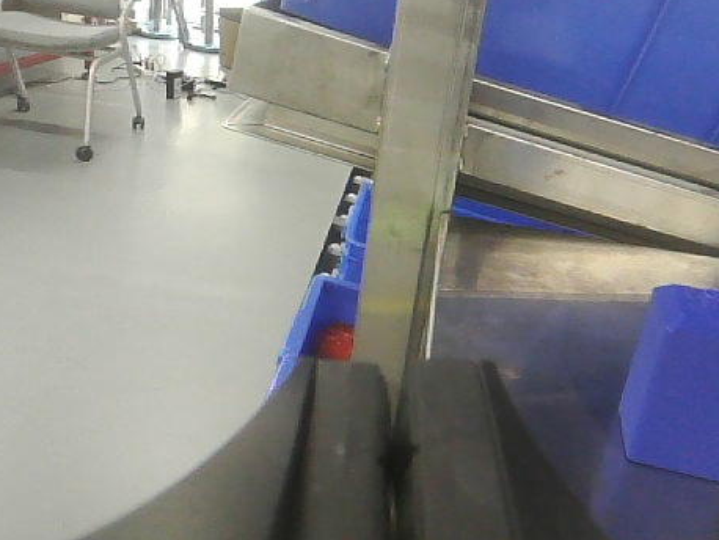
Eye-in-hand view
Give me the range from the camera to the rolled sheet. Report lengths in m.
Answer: No rolled sheet visible.
